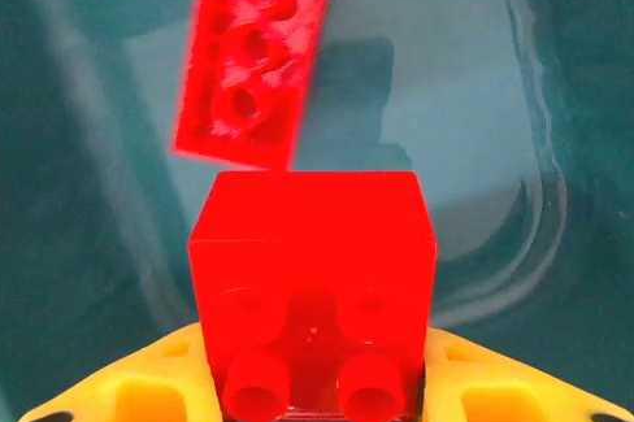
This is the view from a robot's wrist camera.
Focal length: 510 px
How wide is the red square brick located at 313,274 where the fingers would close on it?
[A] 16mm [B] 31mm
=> B
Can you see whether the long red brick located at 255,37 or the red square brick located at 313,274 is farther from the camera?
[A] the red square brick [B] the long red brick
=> B
